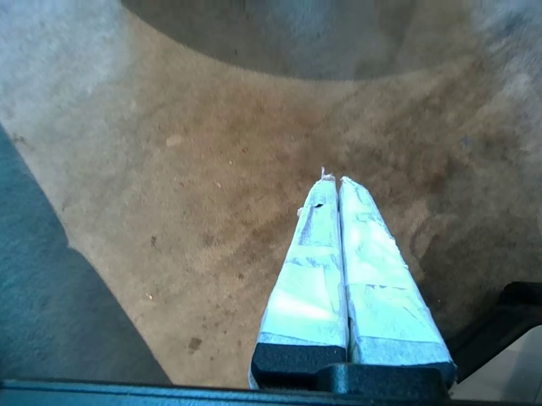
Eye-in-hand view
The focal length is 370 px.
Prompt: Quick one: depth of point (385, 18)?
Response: 60 centimeters

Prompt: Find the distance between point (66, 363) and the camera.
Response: 64 centimeters

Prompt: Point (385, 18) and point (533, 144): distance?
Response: 32 centimeters

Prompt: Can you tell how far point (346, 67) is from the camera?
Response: 60 centimeters

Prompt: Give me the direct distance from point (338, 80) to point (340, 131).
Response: 8 centimeters

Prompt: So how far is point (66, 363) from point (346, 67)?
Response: 69 centimeters

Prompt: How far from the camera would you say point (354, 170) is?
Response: 59 centimeters

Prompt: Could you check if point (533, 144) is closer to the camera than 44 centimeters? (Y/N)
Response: N

